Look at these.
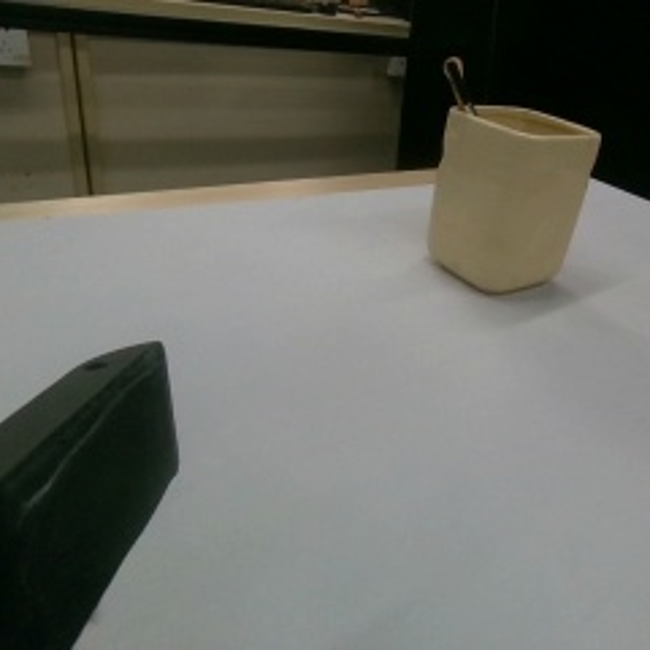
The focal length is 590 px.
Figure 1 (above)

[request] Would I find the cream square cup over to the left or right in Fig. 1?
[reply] right
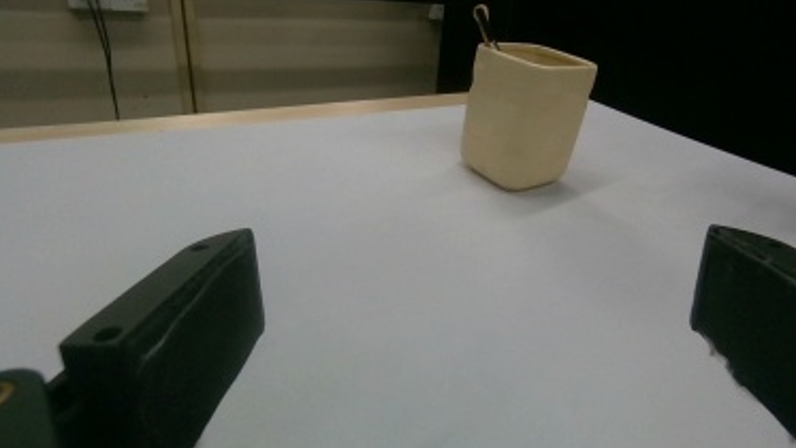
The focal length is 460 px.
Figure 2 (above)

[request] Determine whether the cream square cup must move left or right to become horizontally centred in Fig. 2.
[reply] left
